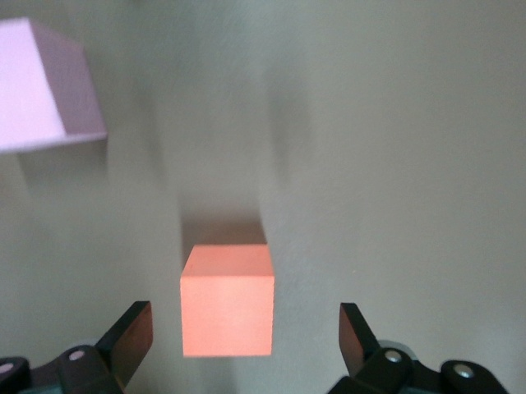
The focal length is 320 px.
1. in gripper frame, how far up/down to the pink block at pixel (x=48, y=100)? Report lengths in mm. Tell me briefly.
Shift 117 mm up.
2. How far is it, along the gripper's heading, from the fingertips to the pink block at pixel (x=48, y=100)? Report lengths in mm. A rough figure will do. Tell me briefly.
Roughly 24 mm.
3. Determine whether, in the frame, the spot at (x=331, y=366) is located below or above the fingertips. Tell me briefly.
In the frame, the spot at (x=331, y=366) is below the fingertips.
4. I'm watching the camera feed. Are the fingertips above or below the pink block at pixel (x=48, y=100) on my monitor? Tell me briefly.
In the picture, the fingertips are below the pink block at pixel (x=48, y=100).
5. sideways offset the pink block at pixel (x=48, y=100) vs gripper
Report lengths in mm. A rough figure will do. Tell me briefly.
Approximately 112 mm left.
